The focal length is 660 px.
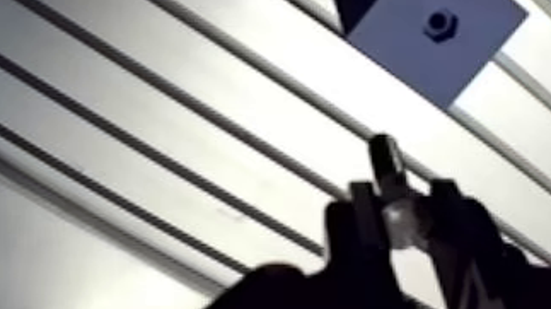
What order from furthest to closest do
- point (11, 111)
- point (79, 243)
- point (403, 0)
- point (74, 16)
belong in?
point (79, 243), point (11, 111), point (74, 16), point (403, 0)

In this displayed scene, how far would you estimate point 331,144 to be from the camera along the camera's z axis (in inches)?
18.01

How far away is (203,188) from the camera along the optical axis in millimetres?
479

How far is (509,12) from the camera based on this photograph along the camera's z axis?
0.336 meters

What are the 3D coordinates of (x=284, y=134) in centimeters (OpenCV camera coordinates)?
(0.6, -1.4, 45.3)

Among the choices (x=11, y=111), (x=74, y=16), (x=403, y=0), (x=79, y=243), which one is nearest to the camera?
(x=403, y=0)

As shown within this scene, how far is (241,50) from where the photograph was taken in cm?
43.0

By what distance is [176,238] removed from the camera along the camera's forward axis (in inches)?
19.71

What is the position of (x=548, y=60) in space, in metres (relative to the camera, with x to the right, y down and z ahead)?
(0.189, -0.065, 0.424)

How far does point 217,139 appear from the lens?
45.6 centimetres

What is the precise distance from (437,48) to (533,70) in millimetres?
121

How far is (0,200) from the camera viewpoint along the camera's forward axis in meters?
0.463

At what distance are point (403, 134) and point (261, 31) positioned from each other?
124 mm

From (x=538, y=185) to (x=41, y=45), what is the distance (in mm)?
378

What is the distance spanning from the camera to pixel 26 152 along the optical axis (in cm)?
46.0

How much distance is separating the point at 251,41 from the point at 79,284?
0.799ft

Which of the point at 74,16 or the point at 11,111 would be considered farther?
the point at 11,111

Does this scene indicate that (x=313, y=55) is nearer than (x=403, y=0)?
No

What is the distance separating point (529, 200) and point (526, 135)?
60 mm

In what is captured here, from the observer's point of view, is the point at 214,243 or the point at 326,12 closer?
the point at 326,12

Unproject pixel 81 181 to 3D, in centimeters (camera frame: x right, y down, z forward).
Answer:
(-14.5, 2.1, 47.6)

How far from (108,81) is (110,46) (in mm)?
23

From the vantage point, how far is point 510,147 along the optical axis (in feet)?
1.533
